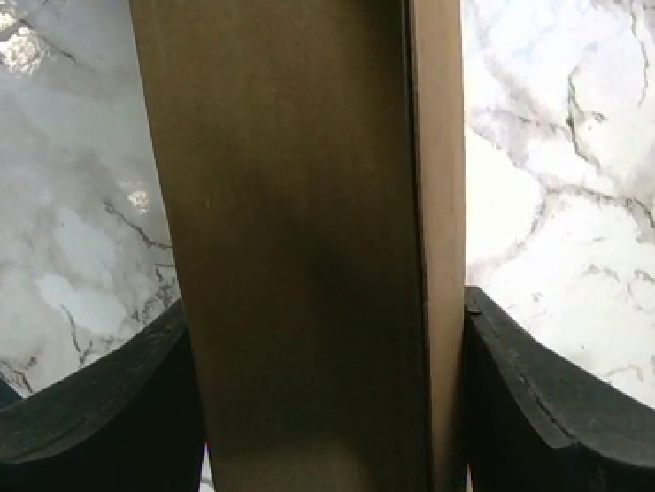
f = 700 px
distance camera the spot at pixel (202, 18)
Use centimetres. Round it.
Its depth is about 10 cm.
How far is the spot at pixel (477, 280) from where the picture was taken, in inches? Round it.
The camera is 9 in from the spot at pixel (477, 280).
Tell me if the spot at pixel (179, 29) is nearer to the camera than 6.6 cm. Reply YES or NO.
NO
